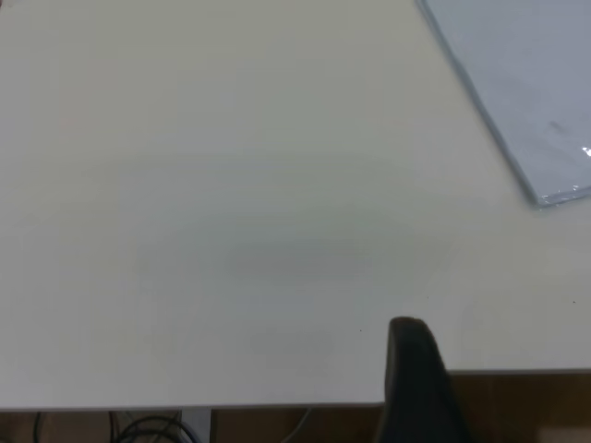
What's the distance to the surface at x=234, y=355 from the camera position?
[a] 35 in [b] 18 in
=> [b]
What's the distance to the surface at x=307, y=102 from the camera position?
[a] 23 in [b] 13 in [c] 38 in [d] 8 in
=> [a]
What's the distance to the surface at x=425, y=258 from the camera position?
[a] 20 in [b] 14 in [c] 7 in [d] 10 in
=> [a]
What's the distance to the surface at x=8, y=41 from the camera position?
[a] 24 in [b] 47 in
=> [a]
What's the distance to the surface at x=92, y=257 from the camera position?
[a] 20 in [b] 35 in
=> [a]
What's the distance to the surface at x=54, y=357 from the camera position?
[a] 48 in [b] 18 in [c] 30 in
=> [b]
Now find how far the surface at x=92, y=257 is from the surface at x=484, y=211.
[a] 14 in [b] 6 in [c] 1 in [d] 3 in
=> [a]
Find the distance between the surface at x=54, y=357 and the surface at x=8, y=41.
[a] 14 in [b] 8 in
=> [a]
